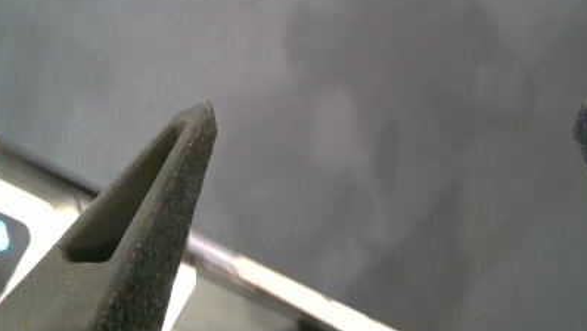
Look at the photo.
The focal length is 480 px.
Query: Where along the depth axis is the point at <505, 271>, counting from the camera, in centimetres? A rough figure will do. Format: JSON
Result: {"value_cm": 37}
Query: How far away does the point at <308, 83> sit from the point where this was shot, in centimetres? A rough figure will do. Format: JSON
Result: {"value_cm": 32}
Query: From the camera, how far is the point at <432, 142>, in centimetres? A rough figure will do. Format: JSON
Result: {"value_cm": 32}
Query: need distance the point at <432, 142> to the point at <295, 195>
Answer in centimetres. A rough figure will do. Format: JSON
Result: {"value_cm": 11}
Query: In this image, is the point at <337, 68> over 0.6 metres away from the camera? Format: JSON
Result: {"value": false}
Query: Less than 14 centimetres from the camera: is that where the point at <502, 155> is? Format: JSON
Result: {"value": false}
